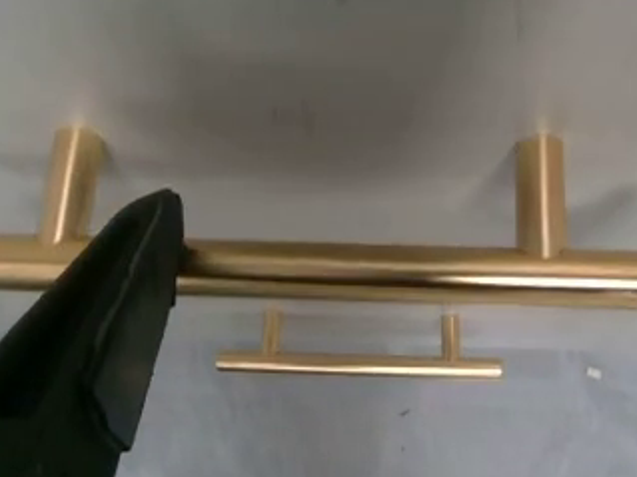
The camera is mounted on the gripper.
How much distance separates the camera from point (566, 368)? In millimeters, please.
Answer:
484 mm or so.
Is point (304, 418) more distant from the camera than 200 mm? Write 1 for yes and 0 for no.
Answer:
1
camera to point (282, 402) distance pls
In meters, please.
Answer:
0.512 m, roughly.
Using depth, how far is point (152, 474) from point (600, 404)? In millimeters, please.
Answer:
That's roughly 343 mm.
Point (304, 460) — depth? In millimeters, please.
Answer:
I'd estimate 496 mm.
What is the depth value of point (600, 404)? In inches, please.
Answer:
I'd estimate 18.7 in.
